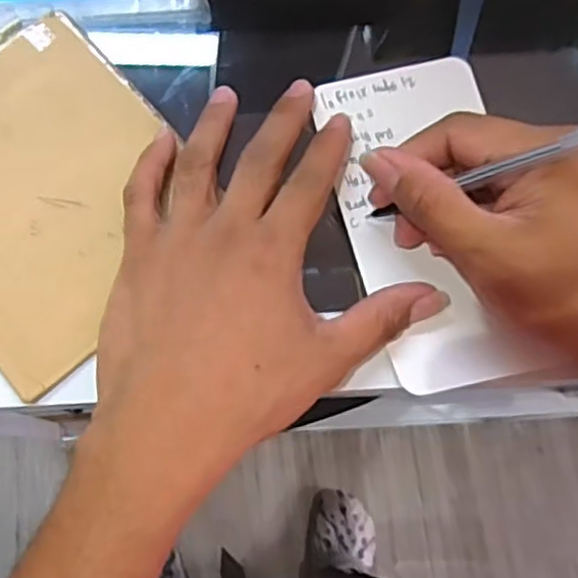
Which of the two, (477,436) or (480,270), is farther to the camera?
(477,436)

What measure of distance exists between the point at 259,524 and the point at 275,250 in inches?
43.05

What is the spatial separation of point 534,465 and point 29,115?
125.6 cm

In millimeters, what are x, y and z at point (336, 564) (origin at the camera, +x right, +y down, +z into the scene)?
(75, 476, 1253)

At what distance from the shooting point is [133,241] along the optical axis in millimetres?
307

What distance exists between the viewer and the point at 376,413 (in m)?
1.100

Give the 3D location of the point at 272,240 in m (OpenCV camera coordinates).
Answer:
(-0.008, -0.021, 0.300)

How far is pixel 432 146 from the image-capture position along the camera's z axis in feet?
1.031

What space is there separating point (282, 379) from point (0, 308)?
0.134 m

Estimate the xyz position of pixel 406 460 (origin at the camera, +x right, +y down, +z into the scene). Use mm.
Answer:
(210, 320, 1373)

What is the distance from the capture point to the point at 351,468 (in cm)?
135.1

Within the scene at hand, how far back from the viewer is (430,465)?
1378 millimetres

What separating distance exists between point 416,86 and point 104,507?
256mm

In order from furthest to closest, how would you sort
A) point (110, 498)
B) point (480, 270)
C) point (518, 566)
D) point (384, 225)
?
point (518, 566)
point (384, 225)
point (480, 270)
point (110, 498)

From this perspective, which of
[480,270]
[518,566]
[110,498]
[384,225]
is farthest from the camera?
[518,566]

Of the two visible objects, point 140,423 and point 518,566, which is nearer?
point 140,423

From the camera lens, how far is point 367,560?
50.78 inches

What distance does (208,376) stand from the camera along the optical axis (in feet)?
0.904

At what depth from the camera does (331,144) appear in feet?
1.121

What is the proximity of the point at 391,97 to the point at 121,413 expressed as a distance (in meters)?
0.212

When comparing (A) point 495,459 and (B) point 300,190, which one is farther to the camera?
(A) point 495,459

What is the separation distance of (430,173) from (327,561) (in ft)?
3.561

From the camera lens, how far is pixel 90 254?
321mm
